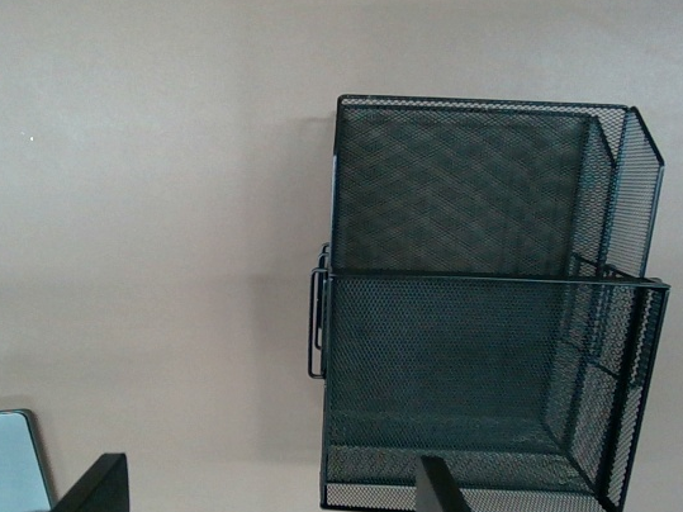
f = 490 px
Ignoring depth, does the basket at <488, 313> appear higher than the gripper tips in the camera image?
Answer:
yes
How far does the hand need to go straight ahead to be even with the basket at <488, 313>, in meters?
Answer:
about 0.345 meters
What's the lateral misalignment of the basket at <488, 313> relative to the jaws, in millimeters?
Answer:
right 200 millimeters
